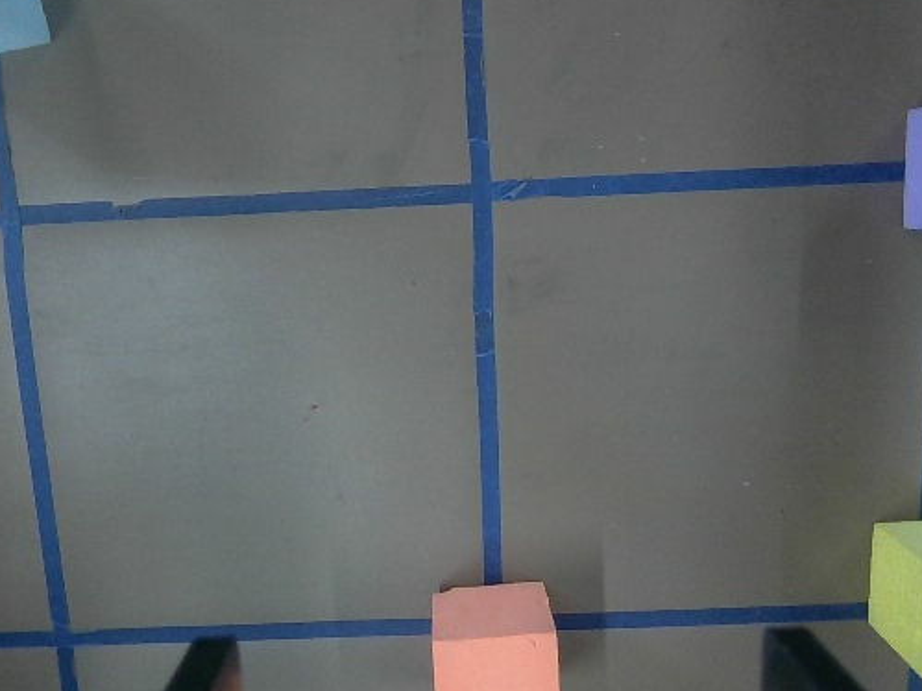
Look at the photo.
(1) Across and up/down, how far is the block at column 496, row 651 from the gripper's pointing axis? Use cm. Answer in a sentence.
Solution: The gripper should go 1.8 cm to the right and 12.1 cm down.
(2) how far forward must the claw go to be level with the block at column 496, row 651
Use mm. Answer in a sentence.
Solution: Ignoring sideways offset, the block at column 496, row 651 is ahead of the fingertips along the gripper's pointing direction by 247 mm.
